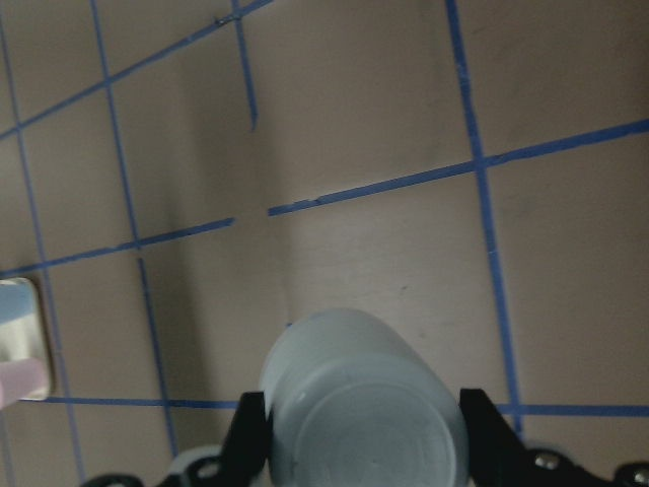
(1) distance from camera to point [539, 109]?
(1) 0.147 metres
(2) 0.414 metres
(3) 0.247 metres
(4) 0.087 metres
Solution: 2
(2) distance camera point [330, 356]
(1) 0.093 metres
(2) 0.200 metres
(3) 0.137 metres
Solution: 3
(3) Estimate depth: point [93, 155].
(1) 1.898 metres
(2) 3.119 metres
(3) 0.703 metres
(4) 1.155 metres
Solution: 3
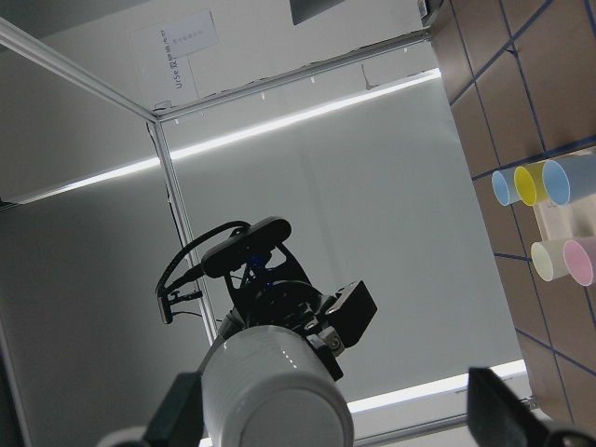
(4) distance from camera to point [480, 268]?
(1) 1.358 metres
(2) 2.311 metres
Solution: 2
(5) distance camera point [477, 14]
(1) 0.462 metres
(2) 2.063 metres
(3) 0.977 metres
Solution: 3
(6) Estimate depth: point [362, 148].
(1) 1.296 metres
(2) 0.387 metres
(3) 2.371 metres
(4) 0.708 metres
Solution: 3
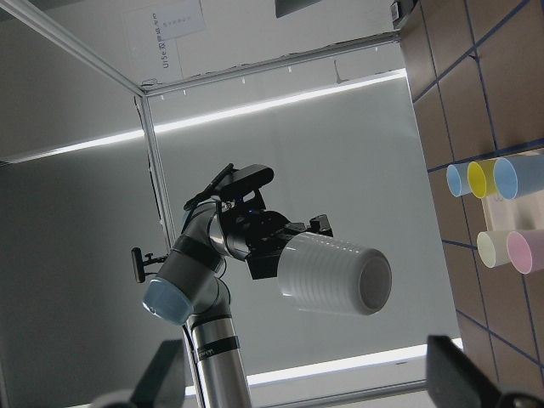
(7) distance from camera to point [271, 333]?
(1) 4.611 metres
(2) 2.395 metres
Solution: 2
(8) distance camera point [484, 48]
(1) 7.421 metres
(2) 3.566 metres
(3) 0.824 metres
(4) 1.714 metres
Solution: 3
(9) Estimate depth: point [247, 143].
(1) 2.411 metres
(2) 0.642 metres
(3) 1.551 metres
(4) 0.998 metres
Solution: 1
